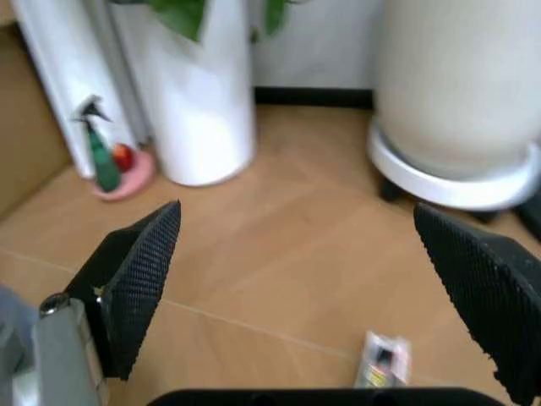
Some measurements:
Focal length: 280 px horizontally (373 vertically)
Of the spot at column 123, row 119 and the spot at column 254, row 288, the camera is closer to the spot at column 254, row 288.
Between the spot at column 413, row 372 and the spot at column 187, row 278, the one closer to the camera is the spot at column 413, row 372.
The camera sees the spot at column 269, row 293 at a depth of 24.1 in.
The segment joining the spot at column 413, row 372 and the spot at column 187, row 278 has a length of 19.7 in.
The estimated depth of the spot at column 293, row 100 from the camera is 46.8 in.
